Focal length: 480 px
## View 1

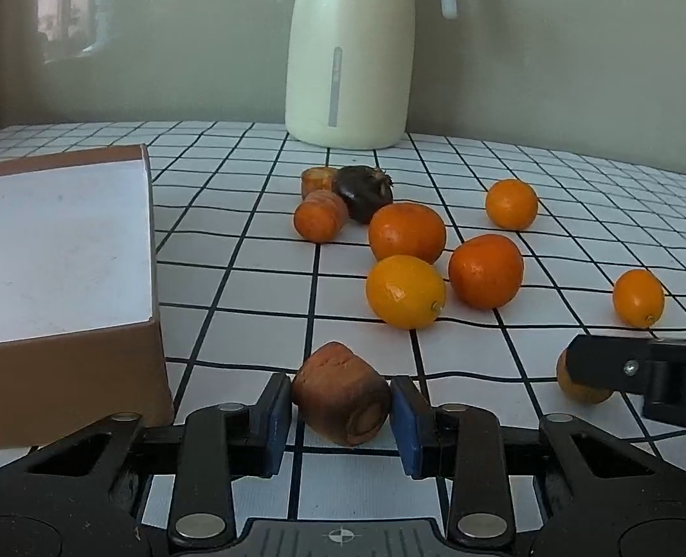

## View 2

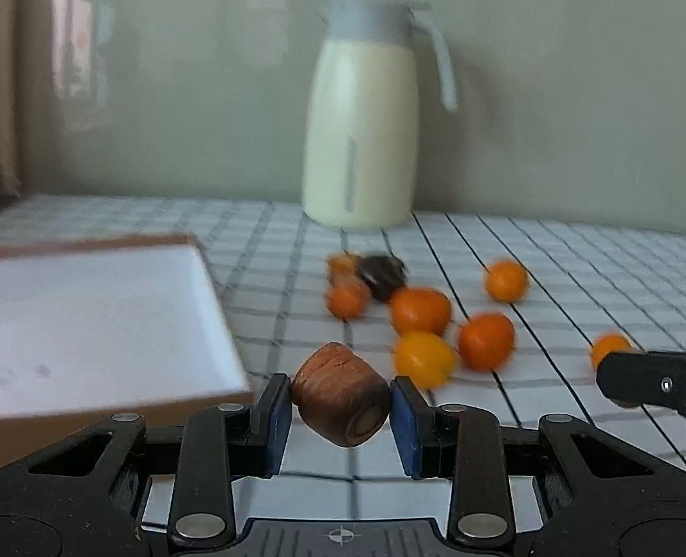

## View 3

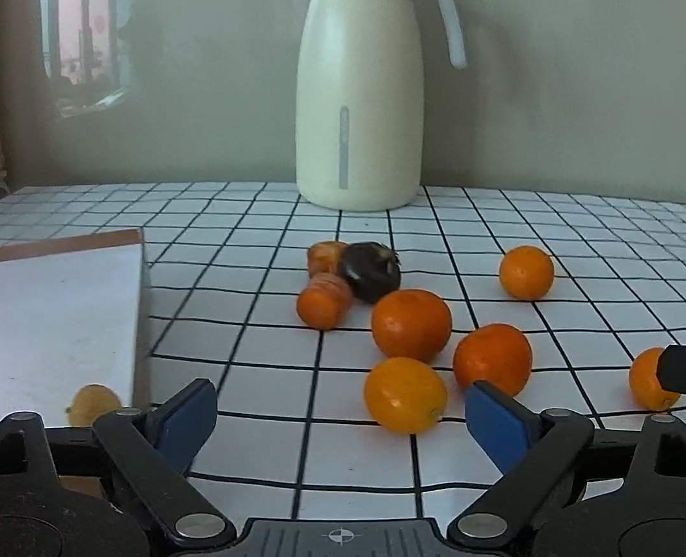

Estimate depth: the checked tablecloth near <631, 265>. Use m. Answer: 0.368
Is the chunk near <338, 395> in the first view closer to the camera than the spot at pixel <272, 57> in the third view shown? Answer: yes
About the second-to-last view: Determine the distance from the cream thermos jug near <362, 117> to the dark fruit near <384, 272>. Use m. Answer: 0.211
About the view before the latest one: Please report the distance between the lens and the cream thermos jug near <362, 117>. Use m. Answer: 0.498
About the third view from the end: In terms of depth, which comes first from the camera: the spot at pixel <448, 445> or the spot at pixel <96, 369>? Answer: spot at pixel <448, 445>
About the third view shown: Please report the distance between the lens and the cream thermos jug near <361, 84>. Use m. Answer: 0.416
